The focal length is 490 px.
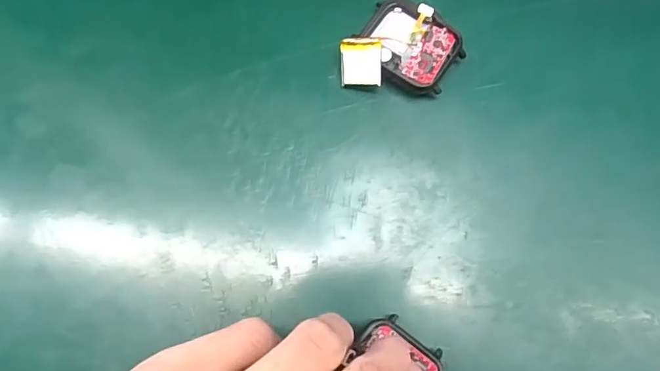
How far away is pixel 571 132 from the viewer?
0.767 ft

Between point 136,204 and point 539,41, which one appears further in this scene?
point 539,41

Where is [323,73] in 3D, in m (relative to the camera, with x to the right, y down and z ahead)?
(-0.003, -0.054, 0.237)

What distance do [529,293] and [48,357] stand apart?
0.21 meters

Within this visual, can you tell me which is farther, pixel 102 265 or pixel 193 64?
pixel 193 64

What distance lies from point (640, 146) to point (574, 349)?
0.10 meters

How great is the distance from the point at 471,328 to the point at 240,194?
0.12m

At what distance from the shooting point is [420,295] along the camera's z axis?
215 mm

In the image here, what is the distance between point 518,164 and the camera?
0.23m

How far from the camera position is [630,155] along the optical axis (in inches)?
9.20

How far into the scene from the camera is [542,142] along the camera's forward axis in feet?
0.76

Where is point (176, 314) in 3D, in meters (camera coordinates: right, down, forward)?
(-0.066, 0.055, 0.209)

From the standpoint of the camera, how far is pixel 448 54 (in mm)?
230

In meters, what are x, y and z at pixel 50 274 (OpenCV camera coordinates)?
(-0.121, 0.039, 0.212)

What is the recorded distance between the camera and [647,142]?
23.7 cm

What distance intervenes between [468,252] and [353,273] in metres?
0.05

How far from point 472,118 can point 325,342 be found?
0.441ft

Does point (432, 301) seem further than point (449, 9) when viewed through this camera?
No

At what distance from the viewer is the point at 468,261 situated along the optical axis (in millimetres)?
218

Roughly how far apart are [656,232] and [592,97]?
0.229 ft

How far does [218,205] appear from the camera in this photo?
0.722 feet
